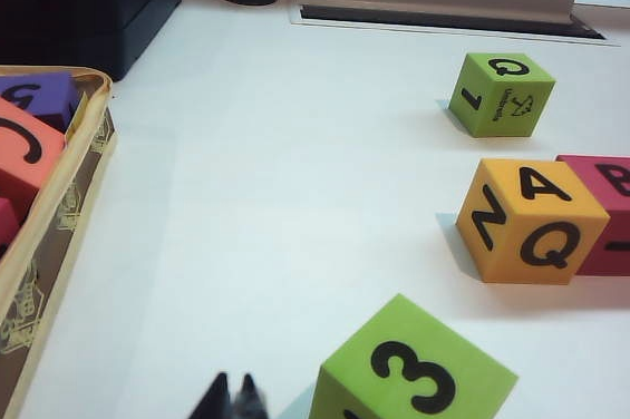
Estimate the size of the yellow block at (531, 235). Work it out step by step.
Actual span ≈ 6.8 cm
Opposite edges: (530, 282), (534, 160)
Span in pixels = √((534 − 530)² + (282 − 160)²) = 122 px
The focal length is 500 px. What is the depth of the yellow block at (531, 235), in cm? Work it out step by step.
Depth = focal length × actual span ÷ span in pixels = 500 × 6.8 ÷ 122 = 27.9 cm
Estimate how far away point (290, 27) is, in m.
0.569
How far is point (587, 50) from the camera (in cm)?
58.5
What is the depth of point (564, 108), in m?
0.461
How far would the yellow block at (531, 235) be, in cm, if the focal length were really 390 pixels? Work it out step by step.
Depth = focal length × actual span ÷ span in pixels = 390 × 6.8 ÷ 122 = 21.7 cm
